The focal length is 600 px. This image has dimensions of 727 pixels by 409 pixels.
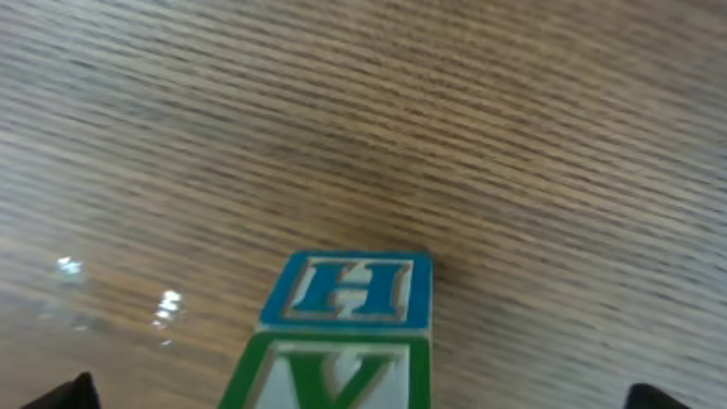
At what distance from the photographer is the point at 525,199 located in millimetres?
121

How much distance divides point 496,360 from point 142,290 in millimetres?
82

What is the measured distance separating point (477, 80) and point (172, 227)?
7.2cm

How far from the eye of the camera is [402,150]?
0.390 feet

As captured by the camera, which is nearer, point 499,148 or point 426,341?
point 426,341

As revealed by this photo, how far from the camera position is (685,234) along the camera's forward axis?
0.394 feet

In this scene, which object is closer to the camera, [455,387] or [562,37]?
[562,37]

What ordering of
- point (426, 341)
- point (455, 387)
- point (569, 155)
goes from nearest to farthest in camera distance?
point (426, 341) → point (569, 155) → point (455, 387)

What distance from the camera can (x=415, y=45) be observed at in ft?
0.36

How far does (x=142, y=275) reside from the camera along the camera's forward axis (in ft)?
0.44

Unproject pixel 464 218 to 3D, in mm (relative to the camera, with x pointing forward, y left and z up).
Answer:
(123, -21, -3)

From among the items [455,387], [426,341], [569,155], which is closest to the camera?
[426,341]

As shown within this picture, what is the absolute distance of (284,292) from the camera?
0.11 meters

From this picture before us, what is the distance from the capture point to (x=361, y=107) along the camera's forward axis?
0.12 m

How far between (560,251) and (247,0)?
0.08 m

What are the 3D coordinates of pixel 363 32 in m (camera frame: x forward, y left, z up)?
(0.111, 0.000, 0.032)

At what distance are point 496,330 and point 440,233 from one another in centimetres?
2.6

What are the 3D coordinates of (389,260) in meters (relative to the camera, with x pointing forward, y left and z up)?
(0.122, -0.005, -0.011)

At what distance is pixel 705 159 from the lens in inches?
4.50

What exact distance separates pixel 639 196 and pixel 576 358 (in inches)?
1.55

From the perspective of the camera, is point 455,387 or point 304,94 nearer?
point 304,94

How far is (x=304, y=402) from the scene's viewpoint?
0.09 metres
